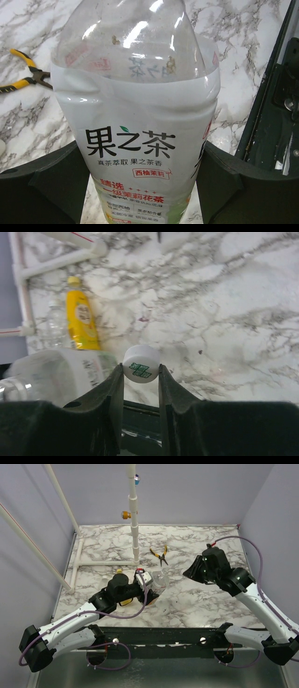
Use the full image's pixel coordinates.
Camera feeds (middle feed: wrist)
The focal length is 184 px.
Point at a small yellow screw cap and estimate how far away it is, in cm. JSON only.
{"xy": [73, 280], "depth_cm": 47.4}
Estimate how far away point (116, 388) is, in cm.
9.8
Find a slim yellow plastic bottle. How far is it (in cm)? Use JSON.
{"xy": [81, 320], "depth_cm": 44.5}
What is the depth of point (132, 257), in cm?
41.2
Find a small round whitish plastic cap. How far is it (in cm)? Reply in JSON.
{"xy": [140, 360], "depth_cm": 13.8}
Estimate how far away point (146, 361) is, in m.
0.139
